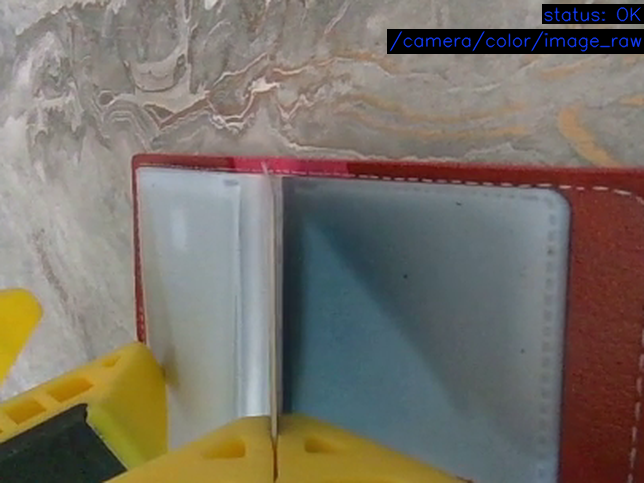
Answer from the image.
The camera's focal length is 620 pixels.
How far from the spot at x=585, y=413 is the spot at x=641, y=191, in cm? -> 3.0
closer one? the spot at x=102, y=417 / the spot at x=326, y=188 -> spot at x=326, y=188
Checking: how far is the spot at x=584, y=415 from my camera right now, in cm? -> 8.5
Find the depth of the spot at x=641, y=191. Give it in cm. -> 7.8
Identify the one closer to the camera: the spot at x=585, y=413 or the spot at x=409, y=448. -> spot at x=585, y=413
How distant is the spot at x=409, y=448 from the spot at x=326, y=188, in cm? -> 4.9
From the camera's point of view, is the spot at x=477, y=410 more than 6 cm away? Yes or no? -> Yes.
